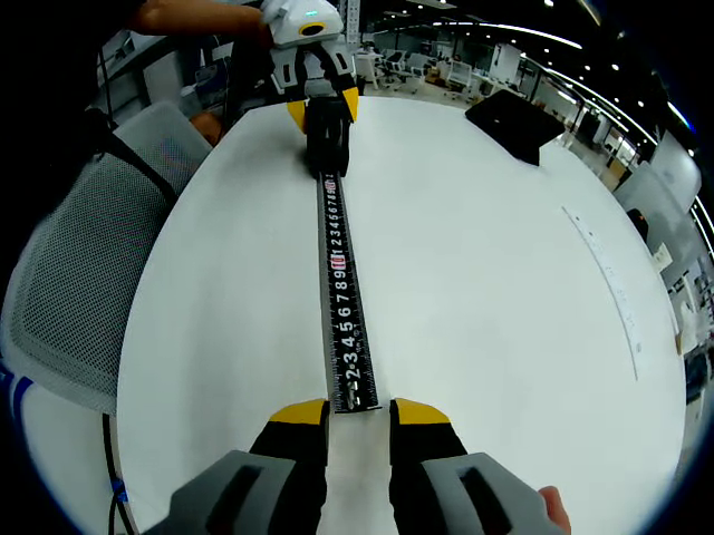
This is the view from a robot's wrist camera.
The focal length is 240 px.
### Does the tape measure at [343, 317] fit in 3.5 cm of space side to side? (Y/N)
Y

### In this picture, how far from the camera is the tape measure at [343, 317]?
15.1 cm.

